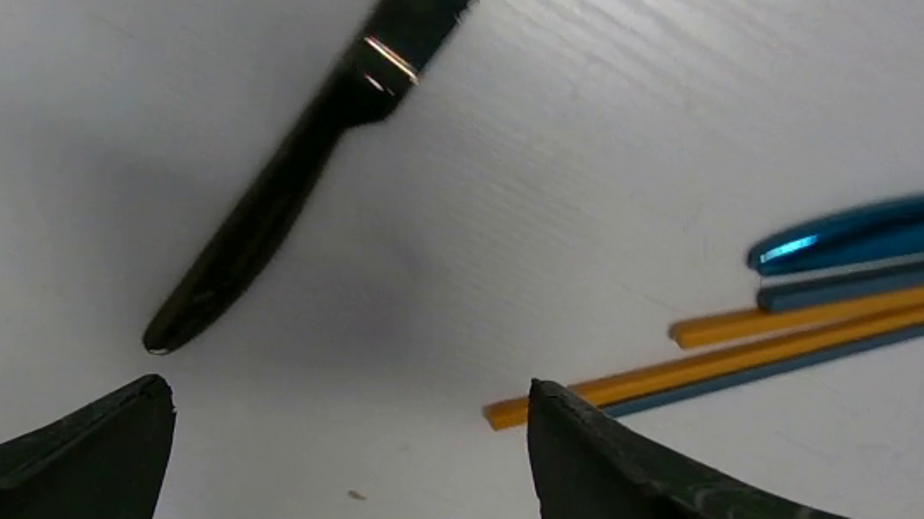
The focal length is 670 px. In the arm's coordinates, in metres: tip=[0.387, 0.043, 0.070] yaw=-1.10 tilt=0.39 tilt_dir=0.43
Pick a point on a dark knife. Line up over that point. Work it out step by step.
Dark knife: at (289, 192)
Where the gripper would land: (351, 277)
Error right in the picture ≈ -0.016 m
Error up in the picture ≈ 0.028 m
Picture right, in the arm's axes = (cos(yaw), sin(yaw)) = (cos(-1.10), sin(-1.10)) = (0.454, -0.891)
Picture up, in the arm's axes = (-sin(yaw), cos(yaw)) = (0.891, 0.454)
Move = error right × picture right + error up × picture up = -0.016 × (0.454, -0.891) + 0.028 × (0.891, 0.454) = (0.018, 0.027) m
Goal = tip + move = (0.387, 0.043) + (0.018, 0.027) = (0.405, 0.070) m
Distance to move = √(0.018² + 0.027²) = 0.032 m
Lined up before the move (within 0.02 m)? 0.032 ≥ 0.02, so no
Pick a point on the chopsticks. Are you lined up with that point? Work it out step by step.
Chopsticks: at (726, 359)
Where the gripper would land: (351, 277)
Error right in the picture ≈ 0.118 m
Error up in the picture ≈ -0.025 m
Picture right, in the arm's axes = (cos(yaw), sin(yaw)) = (cos(-1.10), sin(-1.10)) = (0.454, -0.891)
Picture up, in the arm's axes = (-sin(yaw), cos(yaw)) = (0.891, 0.454)
Move = error right × picture right + error up × picture up = 0.118 × (0.454, -0.891) + (-0.025) × (0.891, 0.454) = (0.031, -0.116) m
Goal = tip + move = (0.387, 0.043) + (0.031, -0.116) = (0.418, -0.073) m
Distance to move = √(0.031² + (-0.116)²) = 0.120 m
Lined up (within 0.02 m)? 0.120 ≥ 0.02, so no
